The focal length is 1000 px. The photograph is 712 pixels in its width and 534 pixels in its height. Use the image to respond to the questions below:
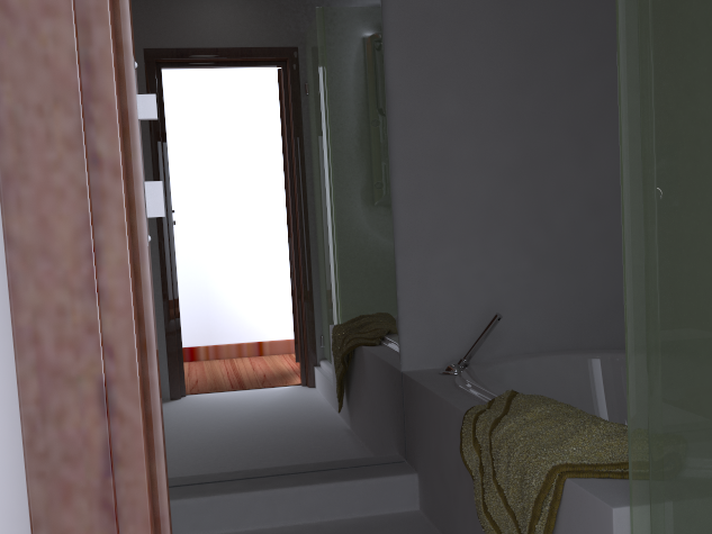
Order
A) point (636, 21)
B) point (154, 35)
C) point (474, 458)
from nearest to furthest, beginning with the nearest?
point (636, 21)
point (474, 458)
point (154, 35)

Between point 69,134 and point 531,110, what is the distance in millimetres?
3019

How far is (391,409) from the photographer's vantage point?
349cm

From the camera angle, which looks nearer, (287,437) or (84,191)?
(84,191)

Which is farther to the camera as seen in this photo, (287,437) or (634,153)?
(287,437)

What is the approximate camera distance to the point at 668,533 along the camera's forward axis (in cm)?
169

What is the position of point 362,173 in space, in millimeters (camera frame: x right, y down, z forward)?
(25, -318, 3438)

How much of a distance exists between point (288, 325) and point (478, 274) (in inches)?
27.6

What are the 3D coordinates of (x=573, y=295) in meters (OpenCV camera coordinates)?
(0.80, 0.10, 3.61)

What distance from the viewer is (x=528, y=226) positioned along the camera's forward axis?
11.7 feet

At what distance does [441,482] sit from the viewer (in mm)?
3030

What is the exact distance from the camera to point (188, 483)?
338 cm

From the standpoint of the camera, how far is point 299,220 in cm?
341

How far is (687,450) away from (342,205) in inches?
78.2

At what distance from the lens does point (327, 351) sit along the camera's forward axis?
3.44 meters

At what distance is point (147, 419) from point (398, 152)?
2.80 meters

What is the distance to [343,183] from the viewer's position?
11.3 feet

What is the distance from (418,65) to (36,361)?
2.92m

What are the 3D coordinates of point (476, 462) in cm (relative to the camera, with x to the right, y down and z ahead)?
(30, 49, 248)

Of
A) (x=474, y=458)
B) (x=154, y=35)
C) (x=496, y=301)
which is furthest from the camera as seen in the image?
(x=496, y=301)

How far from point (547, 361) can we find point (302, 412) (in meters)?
0.87

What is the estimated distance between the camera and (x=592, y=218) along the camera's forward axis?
361 cm

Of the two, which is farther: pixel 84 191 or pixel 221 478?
pixel 221 478
